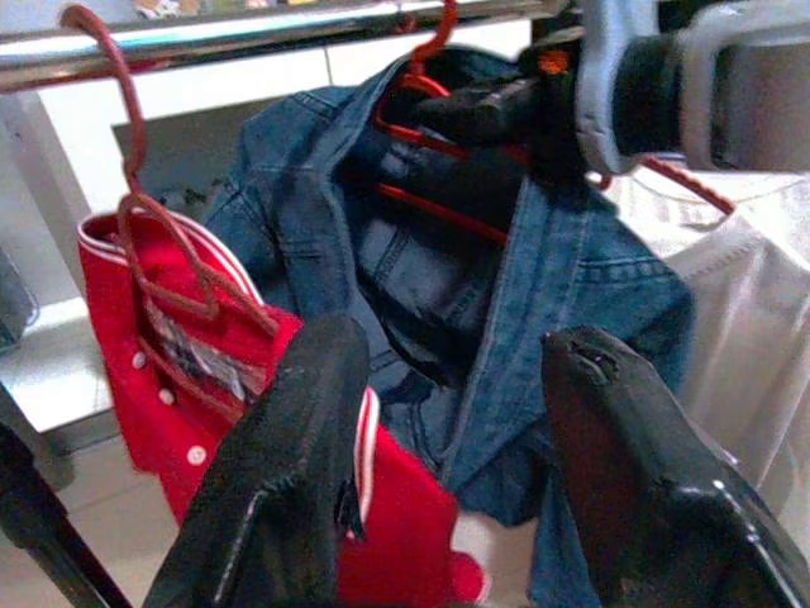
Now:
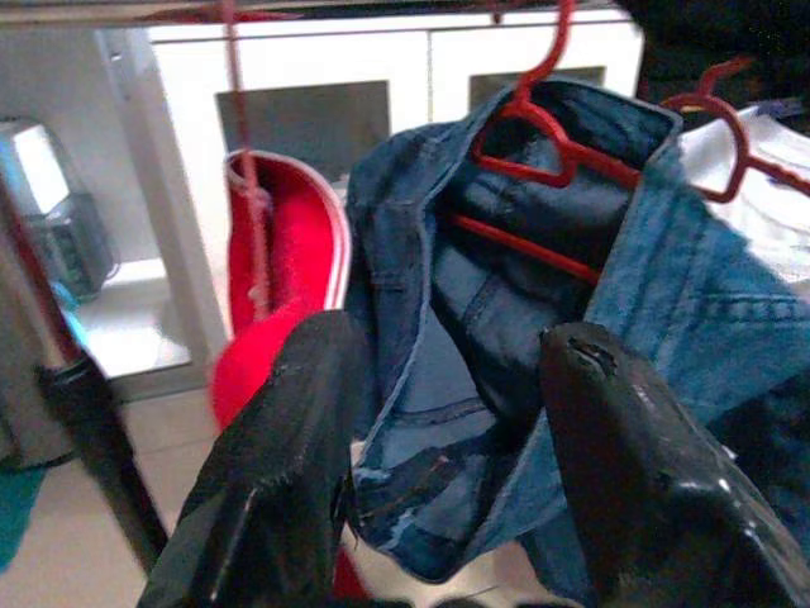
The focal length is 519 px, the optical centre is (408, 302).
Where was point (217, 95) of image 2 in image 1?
[113, 127]
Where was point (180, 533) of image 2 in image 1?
on the gripper
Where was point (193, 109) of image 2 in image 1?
[89, 144]
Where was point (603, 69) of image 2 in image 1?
hidden
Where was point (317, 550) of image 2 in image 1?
on the gripper
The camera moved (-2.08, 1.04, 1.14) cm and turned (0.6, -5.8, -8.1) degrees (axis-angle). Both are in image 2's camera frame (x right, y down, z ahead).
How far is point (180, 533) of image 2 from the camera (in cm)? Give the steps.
In image 1: it moves with the camera, so can't triangulate
Depth by eye ≈ 6.2 cm
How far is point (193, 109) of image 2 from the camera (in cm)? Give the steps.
In image 1: (89, 144)
Lens distortion: small
With the camera's turn undone = (89, 144) rotated by (-0.6, 5.8, 8.1) degrees = (181, 121)
Shift in x = 181 − 193 = -12 px
Pixels from centre = 181 − 408 = -227 px
Depth = (focal length × move right − pixels from centre × move ahead) ÷ shift = (519 × (-2.08) − (-227) × 1.14) ÷ (-12) = (-1079.52 − (-258.78)) ÷ (-12) = -820.74 ÷ (-12) = 68.4 cm
